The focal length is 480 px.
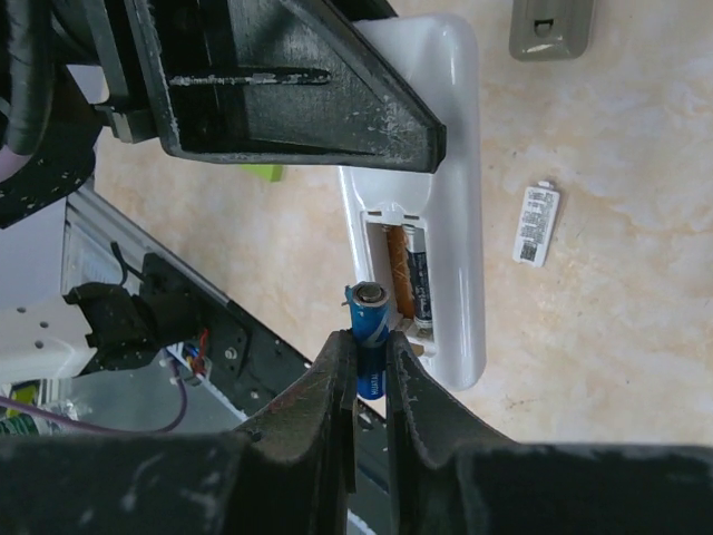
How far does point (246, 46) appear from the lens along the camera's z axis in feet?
0.45

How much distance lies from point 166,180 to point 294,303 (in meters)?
0.23

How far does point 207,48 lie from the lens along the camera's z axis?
14.5 centimetres

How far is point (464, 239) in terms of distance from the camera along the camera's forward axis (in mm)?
151

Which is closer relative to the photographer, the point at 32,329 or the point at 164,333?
the point at 32,329

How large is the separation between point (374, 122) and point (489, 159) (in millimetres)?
243

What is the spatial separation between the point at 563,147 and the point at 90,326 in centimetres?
44.0

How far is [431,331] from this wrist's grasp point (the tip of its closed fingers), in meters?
0.03

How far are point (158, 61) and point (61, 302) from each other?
40.3cm

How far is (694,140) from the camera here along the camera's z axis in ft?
0.90

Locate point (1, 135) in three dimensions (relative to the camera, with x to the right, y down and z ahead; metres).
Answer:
(-0.154, -0.057, 0.217)

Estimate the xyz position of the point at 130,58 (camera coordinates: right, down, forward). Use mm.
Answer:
(-66, -62, 146)

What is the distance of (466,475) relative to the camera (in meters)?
0.03

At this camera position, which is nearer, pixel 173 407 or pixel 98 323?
pixel 98 323

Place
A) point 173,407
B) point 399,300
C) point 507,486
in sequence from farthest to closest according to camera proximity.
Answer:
point 173,407, point 399,300, point 507,486

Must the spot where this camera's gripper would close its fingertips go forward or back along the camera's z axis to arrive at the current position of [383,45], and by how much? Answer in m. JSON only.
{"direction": "back", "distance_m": 0.018}

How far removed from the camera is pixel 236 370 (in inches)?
21.93

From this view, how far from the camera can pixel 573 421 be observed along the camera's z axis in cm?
34.7

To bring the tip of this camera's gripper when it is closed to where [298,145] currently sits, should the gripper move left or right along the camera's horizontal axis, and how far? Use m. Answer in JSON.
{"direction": "left", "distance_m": 0.022}

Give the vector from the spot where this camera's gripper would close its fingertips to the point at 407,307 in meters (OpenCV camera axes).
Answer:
(0.014, -0.007, 0.026)

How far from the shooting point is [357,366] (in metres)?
0.11

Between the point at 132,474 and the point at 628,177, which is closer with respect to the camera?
the point at 132,474

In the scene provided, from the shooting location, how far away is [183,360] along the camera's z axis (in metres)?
0.63

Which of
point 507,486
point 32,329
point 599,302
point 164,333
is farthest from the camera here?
point 164,333

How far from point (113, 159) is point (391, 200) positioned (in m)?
0.61

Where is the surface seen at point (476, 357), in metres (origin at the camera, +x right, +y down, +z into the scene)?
(0.045, 0.033, 0.177)

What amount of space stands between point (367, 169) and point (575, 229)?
0.741 feet
